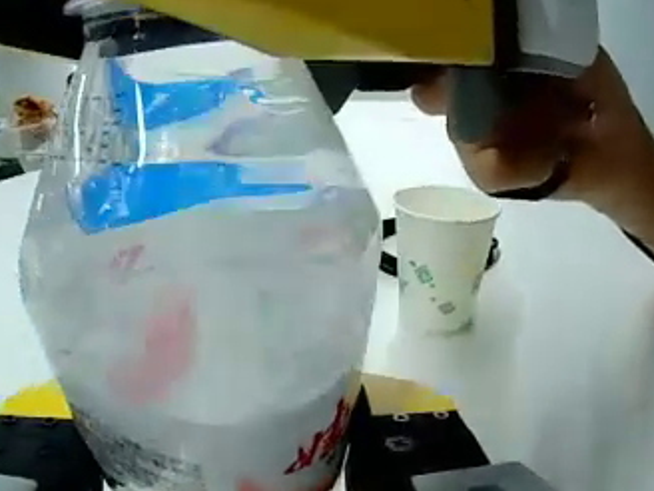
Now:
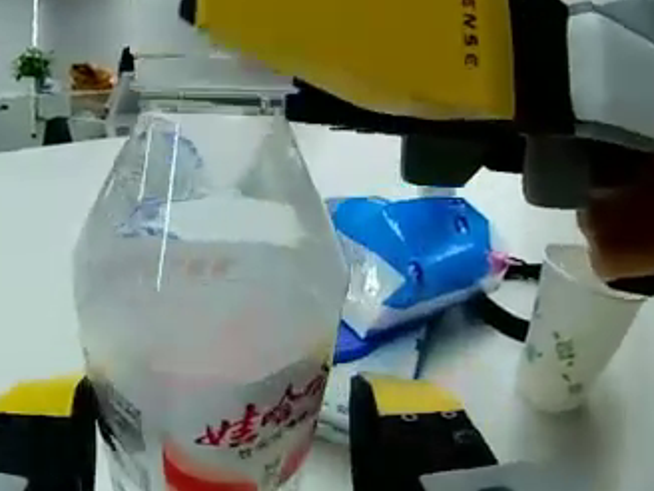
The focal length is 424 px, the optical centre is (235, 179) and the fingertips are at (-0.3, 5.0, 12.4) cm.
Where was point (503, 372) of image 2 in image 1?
[390, 309]
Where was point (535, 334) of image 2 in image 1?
[401, 266]
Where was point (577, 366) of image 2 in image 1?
[439, 287]
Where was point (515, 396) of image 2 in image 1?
[401, 328]
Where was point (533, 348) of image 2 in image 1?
[401, 279]
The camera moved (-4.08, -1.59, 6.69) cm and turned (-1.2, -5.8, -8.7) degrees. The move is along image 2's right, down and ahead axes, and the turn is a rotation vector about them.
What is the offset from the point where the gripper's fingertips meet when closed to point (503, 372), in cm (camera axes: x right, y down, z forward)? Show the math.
In image 1: (390, 309)
Lens distortion: too large to triangulate
Depth ≈ 20.5 cm
Right of the camera ≈ 16.7 cm
Down from the camera ≈ 12.0 cm
From the fingertips = (right, down, depth) - fingertips = (16.7, 12.0, 20.5) - (-0.3, 5.0, 12.4) = (17.0, 7.0, 8.1) cm
Between the fingers? no
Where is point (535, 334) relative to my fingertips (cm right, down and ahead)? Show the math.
In image 1: (401, 266)
Lens distortion: too large to triangulate
Depth ≈ 17.6 cm
Right of the camera ≈ 16.3 cm
Down from the camera ≈ 8.4 cm
From the fingertips = (right, down, depth) - fingertips = (16.3, 8.4, 17.6) - (-0.3, 5.0, 12.4) = (16.6, 3.4, 5.2) cm
Between the fingers? no
